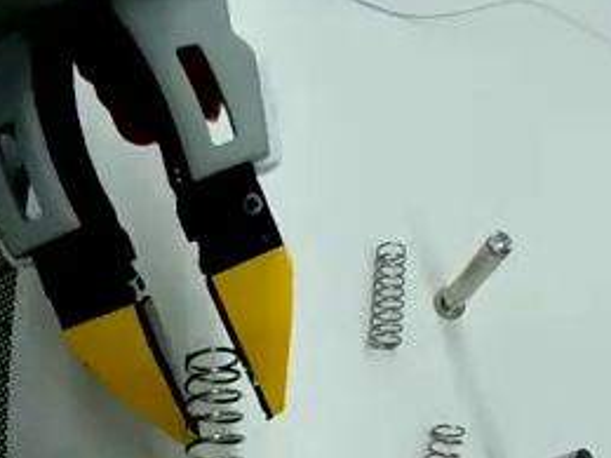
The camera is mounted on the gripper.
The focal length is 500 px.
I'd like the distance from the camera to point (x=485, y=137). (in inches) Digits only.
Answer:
12.8
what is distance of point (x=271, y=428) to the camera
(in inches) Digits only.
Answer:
7.8
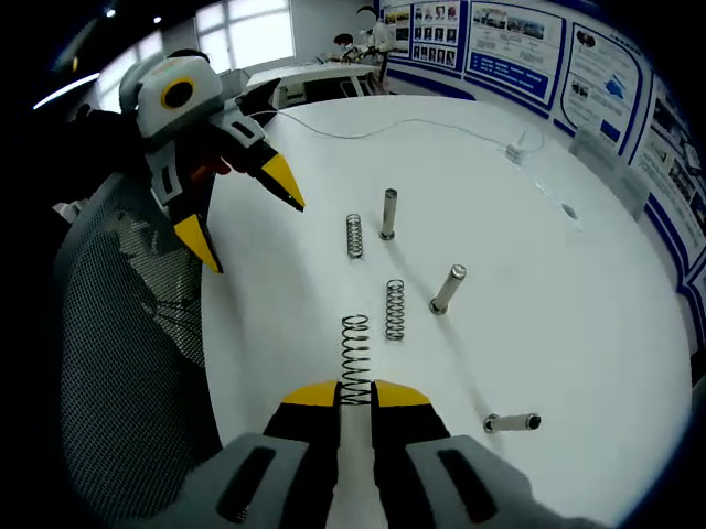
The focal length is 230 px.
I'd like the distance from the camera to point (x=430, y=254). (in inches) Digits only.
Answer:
9.3
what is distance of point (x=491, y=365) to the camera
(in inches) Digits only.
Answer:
6.6
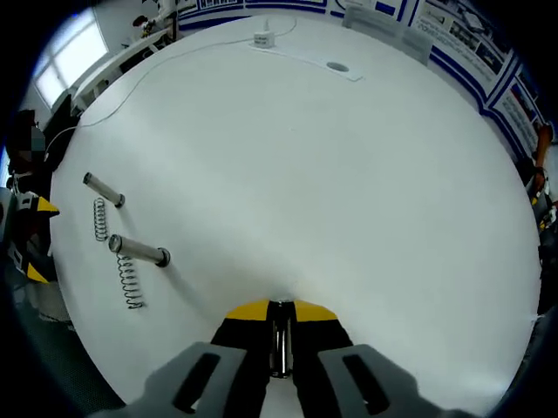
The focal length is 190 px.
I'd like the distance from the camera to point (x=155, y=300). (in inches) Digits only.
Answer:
4.6
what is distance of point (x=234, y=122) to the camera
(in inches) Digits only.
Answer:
7.1
